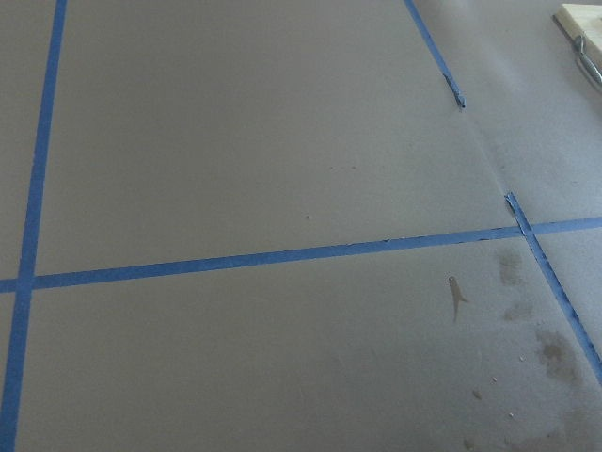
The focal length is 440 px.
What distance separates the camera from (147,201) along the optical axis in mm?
346

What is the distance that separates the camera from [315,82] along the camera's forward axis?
450mm

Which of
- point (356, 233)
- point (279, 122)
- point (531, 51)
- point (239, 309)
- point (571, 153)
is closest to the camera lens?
point (239, 309)

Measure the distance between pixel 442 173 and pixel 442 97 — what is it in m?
0.107

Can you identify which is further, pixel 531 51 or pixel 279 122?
pixel 531 51

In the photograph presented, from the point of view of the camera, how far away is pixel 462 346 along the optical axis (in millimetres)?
325

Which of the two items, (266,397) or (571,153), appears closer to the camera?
(266,397)

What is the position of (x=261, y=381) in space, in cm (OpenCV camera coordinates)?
(-2.6, 10.1, 28.9)

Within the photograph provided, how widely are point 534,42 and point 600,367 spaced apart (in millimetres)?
412

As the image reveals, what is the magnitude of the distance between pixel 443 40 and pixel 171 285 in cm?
42.8

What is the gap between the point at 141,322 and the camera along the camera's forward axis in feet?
0.974

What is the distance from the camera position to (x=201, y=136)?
389 mm

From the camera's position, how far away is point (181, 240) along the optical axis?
1.093 ft

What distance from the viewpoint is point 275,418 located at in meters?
0.279

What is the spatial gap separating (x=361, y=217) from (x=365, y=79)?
176 mm

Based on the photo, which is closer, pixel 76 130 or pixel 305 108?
pixel 76 130

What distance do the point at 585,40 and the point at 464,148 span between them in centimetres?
28.1

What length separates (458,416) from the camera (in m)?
0.298

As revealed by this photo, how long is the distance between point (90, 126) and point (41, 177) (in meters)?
0.062

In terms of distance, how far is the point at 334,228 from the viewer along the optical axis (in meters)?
0.361

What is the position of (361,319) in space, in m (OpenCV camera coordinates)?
(0.044, 0.067, 0.323)

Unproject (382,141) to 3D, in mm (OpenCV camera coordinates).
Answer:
(78, -83, 421)

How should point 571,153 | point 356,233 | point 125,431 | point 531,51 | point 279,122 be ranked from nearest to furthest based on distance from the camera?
point 125,431 < point 356,233 < point 279,122 < point 571,153 < point 531,51
